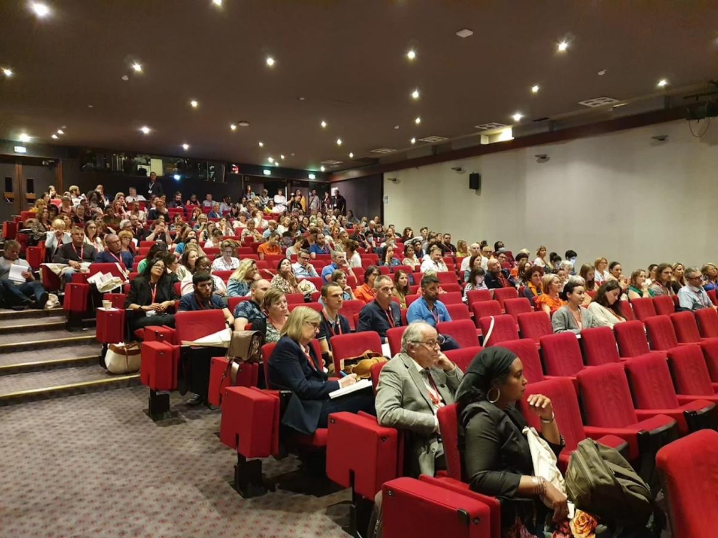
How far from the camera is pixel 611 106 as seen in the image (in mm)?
9714

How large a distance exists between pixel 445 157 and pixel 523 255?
22.4 feet

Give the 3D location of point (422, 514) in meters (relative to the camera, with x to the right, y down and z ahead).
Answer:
(0.20, 0.78, 1.53)

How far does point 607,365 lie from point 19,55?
8.39 meters

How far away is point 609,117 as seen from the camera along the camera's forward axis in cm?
992

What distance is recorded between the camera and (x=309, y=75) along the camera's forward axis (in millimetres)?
7921

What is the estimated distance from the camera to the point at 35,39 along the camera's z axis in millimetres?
6380

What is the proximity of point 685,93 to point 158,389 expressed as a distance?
990 cm

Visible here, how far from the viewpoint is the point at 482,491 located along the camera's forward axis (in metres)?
1.61

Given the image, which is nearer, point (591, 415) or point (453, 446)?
point (453, 446)

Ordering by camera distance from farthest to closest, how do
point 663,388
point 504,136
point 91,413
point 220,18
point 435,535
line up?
point 504,136, point 220,18, point 91,413, point 663,388, point 435,535

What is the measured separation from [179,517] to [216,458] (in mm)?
694

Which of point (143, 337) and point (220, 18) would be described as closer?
point (143, 337)

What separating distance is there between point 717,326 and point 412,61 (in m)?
5.21

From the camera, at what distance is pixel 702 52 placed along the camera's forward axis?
688 cm

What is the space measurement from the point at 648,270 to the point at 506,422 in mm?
8578

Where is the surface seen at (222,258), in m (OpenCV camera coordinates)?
(-1.83, -0.14, 6.50)

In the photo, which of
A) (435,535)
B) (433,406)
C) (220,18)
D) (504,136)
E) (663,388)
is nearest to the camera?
(435,535)

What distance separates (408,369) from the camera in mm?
2291

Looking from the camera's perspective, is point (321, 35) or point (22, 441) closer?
point (22, 441)

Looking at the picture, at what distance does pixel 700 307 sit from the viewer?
6049mm

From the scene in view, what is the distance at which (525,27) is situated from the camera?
6071mm

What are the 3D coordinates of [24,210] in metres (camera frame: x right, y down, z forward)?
(-9.86, -1.73, 14.29)
